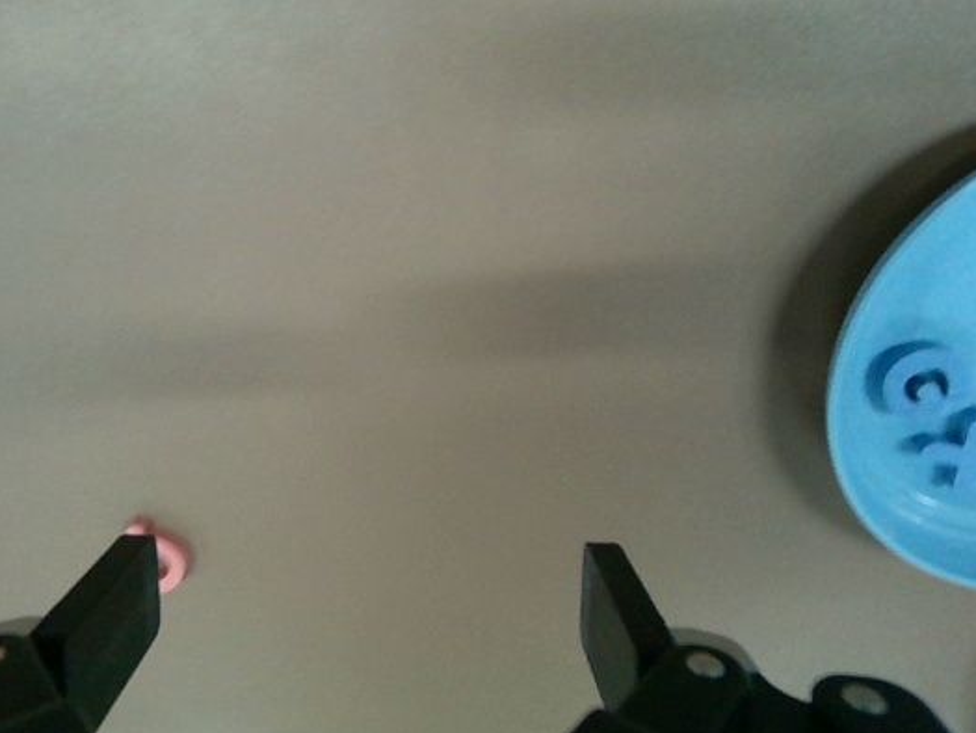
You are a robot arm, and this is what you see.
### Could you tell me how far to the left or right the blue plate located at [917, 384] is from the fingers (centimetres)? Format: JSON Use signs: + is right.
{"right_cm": 20.7}

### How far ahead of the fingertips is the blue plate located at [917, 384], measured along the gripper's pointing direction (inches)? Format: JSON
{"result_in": 4.7}

